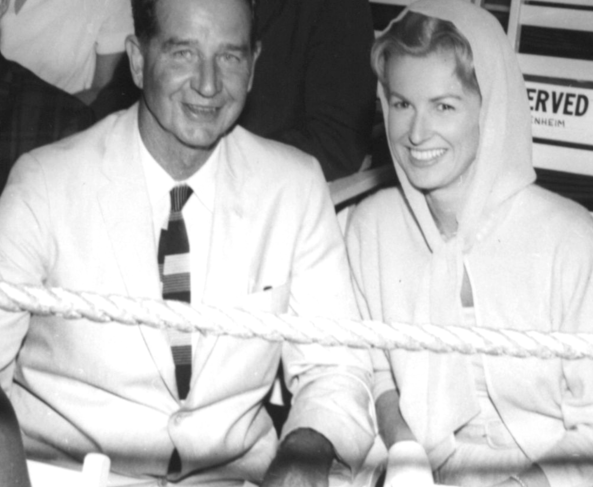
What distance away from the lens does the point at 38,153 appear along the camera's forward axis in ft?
4.07

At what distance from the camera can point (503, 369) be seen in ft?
4.18

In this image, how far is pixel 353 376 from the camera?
50.1 inches

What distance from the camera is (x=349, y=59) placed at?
191 centimetres

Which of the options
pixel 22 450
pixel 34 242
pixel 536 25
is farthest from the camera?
pixel 536 25

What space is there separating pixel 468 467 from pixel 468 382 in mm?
114

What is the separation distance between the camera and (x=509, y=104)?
1305mm

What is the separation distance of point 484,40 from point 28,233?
66 cm

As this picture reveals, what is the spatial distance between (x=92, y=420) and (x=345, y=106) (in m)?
0.93

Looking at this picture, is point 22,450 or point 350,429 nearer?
point 22,450

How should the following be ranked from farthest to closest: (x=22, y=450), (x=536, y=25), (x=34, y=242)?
(x=536, y=25), (x=34, y=242), (x=22, y=450)

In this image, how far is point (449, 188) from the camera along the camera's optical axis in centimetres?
136

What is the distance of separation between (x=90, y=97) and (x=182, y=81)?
2.54ft

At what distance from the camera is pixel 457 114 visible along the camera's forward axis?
1313 mm

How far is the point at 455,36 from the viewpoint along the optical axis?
1.29m

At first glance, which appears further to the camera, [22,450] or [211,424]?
[211,424]

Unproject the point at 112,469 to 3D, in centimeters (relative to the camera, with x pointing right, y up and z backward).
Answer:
(-24, -29, -122)

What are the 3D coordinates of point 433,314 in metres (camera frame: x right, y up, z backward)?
(0.19, -0.10, -1.32)

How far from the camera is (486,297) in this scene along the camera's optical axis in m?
1.31

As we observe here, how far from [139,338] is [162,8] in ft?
1.46

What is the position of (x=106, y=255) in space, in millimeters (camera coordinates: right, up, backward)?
(-244, -15, -1211)

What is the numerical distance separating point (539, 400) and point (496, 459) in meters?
0.10
